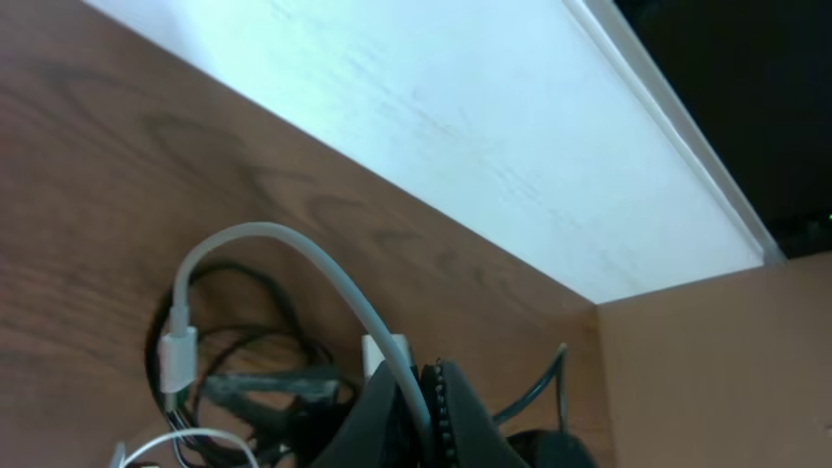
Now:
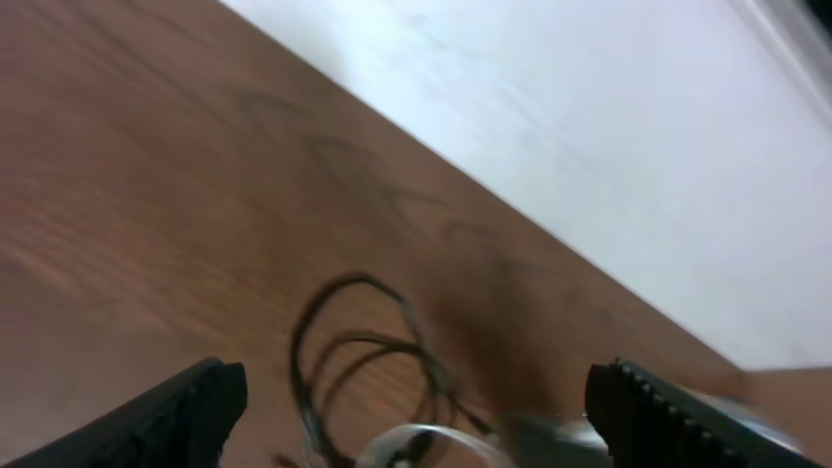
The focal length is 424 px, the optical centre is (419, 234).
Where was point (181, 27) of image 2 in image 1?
out of view
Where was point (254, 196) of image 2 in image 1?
[80, 187]
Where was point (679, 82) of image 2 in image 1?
[510, 52]
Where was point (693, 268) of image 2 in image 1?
[546, 220]
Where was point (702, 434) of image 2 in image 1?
on the gripper
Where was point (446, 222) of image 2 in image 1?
[313, 198]
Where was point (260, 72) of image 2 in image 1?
[70, 42]
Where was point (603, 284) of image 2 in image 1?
[474, 243]
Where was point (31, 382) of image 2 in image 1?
out of view
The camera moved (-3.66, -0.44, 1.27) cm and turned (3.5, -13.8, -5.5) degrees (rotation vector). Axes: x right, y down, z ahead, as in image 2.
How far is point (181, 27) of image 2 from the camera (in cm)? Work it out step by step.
Match in image 1: out of view, so can't triangulate
Depth by eye ≈ 45.6 cm
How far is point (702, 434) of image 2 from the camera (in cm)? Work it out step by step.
Match in image 1: it moves with the camera, so can't triangulate
Depth by eye ≈ 6.5 cm
